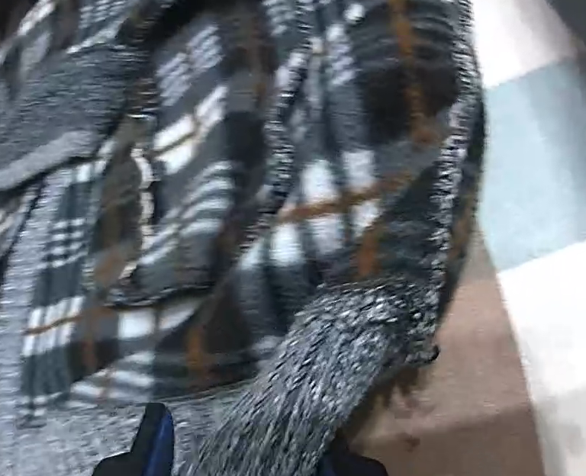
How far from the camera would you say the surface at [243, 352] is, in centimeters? 13.1 centimeters
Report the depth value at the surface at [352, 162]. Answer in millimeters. 128 millimeters
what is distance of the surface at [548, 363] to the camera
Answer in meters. 0.099 meters
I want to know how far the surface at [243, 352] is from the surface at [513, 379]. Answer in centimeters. 7.4 centimeters
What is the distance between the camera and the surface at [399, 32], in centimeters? 13.2 centimeters
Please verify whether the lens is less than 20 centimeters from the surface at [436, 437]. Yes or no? yes
